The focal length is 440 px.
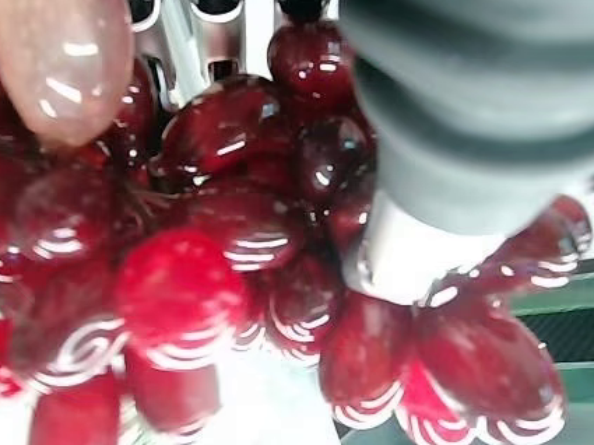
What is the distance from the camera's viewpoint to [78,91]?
0.09 m

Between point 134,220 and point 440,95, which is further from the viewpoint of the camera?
point 134,220

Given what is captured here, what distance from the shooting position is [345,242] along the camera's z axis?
107mm

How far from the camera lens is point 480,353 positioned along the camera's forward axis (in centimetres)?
10.1

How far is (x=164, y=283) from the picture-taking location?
3.55 inches

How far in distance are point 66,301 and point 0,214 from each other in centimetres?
2.3

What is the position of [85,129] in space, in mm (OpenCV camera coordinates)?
(-45, -20, 92)

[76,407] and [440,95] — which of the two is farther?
[76,407]

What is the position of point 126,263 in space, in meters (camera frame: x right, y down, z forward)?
(-0.038, 0.009, 0.094)

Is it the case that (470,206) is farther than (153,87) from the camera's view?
No

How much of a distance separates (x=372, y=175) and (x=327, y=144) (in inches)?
0.55

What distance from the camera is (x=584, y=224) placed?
11.2 centimetres

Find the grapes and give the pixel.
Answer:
(190, 286)

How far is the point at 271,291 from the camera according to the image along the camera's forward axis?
0.369ft

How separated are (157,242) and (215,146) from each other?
33mm

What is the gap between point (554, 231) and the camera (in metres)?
0.11

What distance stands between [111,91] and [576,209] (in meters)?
0.11

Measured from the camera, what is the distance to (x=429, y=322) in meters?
0.11
